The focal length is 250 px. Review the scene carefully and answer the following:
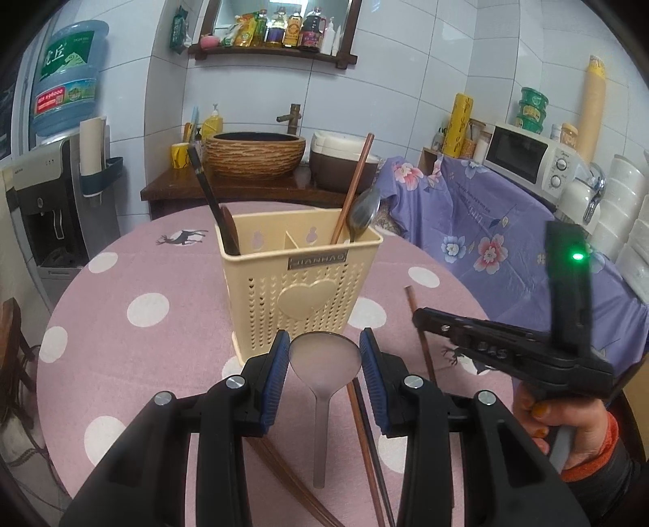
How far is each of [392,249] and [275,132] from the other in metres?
0.879

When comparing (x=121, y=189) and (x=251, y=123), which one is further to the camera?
(x=251, y=123)

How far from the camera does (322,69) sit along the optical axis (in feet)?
2.897

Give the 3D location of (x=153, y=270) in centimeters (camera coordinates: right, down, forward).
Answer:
(-29.3, -0.3, 35.3)

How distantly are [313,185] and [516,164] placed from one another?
858 millimetres

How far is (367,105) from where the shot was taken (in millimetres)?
1032

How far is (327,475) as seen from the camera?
0.173 meters

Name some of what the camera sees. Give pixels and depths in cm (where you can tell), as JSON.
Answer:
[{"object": "chopstick", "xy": [424, 346], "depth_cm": 32.7}, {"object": "metal spoon", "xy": [365, 215], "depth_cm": 24.6}, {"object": "grey spoon", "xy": [325, 361]}, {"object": "cream utensil holder", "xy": [302, 292], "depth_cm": 21.4}, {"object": "dark utensil", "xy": [215, 211], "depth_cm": 18.6}]

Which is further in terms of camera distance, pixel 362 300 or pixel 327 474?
pixel 362 300

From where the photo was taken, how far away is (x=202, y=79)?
781 mm

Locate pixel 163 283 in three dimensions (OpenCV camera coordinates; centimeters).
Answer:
(-25.7, 1.9, 33.4)

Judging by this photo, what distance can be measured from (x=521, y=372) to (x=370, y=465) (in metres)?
0.169

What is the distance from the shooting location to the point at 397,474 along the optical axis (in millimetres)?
177

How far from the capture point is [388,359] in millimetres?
93

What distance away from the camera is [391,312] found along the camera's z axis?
0.377m

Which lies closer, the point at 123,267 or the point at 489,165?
the point at 123,267

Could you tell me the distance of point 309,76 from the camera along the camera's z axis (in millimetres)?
895

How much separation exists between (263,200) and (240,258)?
2.194 ft
